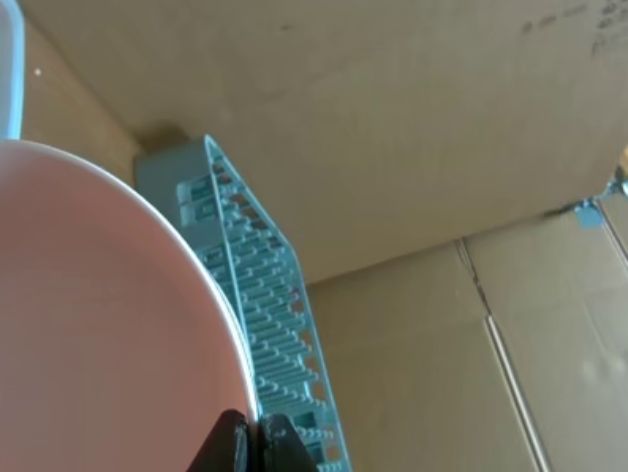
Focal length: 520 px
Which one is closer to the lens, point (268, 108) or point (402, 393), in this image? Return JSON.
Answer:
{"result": "point (268, 108)"}
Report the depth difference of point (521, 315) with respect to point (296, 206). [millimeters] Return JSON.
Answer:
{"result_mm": 236}
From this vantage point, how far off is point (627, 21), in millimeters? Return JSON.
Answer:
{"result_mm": 748}
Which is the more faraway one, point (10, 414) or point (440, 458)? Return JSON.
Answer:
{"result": "point (440, 458)"}
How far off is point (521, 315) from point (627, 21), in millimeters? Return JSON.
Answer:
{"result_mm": 649}
